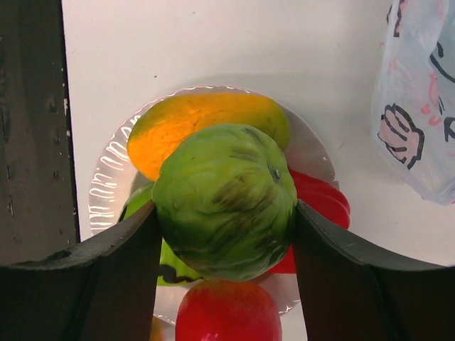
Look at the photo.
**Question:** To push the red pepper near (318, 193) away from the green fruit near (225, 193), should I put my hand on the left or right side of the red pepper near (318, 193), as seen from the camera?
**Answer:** Left.

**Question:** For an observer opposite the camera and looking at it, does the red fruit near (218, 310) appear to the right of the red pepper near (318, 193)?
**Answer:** Yes.

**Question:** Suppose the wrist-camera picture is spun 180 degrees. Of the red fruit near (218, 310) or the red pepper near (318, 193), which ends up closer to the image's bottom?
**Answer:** The red pepper.

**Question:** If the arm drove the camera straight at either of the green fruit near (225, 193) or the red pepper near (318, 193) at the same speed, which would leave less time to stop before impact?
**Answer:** The green fruit.

